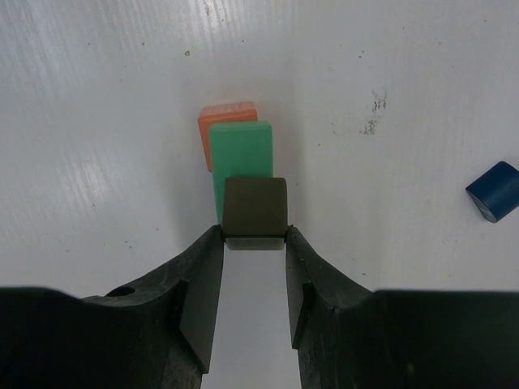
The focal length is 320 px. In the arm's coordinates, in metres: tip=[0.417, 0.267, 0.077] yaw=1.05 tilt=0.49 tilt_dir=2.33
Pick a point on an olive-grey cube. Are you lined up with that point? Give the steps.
Olive-grey cube: pixel (255, 206)
Where the gripper would land: (254, 232)
Offset right in the image: about 0.001 m
Offset up in the image: about 0.013 m
Image right, in the arm's axes = (cos(yaw), sin(yaw)) = (cos(1.05), sin(1.05)) = (0.498, 0.867)
Image up, in the arm's axes = (-sin(yaw), cos(yaw)) = (-0.867, 0.498)
Move = offset right * image right + offset up * image up = 0.001 * (0.498, 0.867) + 0.013 * (-0.867, 0.498) = (-0.011, 0.007) m
Goal = tip + move = (0.417, 0.267) + (-0.011, 0.007) = (0.406, 0.274) m
Distance to move = sqrt((-0.011)^2 + 0.007^2) = 0.013 m
Lined up (within 0.02 m)? 0.013 < 0.02, so yes
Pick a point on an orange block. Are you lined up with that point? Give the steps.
Orange block: pixel (222, 117)
Where the gripper would land: (254, 232)
Offset right in the image: about -0.012 m
Offset up in the image: about 0.049 m
Image right, in the arm's axes = (cos(yaw), sin(yaw)) = (cos(1.05), sin(1.05)) = (0.498, 0.867)
Image up, in the arm's axes = (-sin(yaw), cos(yaw)) = (-0.867, 0.498)
Move = offset right * image right + offset up * image up = -0.012 * (0.498, 0.867) + 0.049 * (-0.867, 0.498) = (-0.048, 0.014) m
Goal = tip + move = (0.417, 0.267) + (-0.048, 0.014) = (0.369, 0.281) m
Distance to move = sqrt((-0.048)^2 + 0.014^2) = 0.050 m
Lined up (within 0.02 m)? 0.050 >= 0.02, so no
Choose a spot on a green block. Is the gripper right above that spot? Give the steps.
Green block: pixel (241, 150)
Where the gripper would land: (254, 232)
Offset right in the image: about -0.004 m
Offset up in the image: about 0.036 m
Image right, in the arm's axes = (cos(yaw), sin(yaw)) = (cos(1.05), sin(1.05)) = (0.498, 0.867)
Image up, in the arm's axes = (-sin(yaw), cos(yaw)) = (-0.867, 0.498)
Move = offset right * image right + offset up * image up = -0.004 * (0.498, 0.867) + 0.036 * (-0.867, 0.498) = (-0.033, 0.014) m
Goal = tip + move = (0.417, 0.267) + (-0.033, 0.014) = (0.384, 0.281) m
Distance to move = sqrt((-0.033)^2 + 0.014^2) = 0.036 m
Lined up (within 0.02 m)? 0.036 >= 0.02, so no
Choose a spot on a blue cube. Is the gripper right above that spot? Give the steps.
Blue cube: pixel (495, 190)
Where the gripper would land: (254, 232)
Offset right in the image: about 0.170 m
Offset up in the image: about -0.007 m (measured in the arm's xy plane; from this camera angle, the point appears above the landing spot)
Image right, in the arm's axes = (cos(yaw), sin(yaw)) = (cos(1.05), sin(1.05)) = (0.498, 0.867)
Image up, in the arm's axes = (-sin(yaw), cos(yaw)) = (-0.867, 0.498)
Move = offset right * image right + offset up * image up = 0.170 * (0.498, 0.867) + (-0.007) * (-0.867, 0.498) = (0.091, 0.144) m
Goal = tip + move = (0.417, 0.267) + (0.091, 0.144) = (0.508, 0.411) m
Distance to move = sqrt(0.091^2 + 0.144^2) = 0.170 m
Lined up (within 0.02 m)? 0.170 >= 0.02, so no
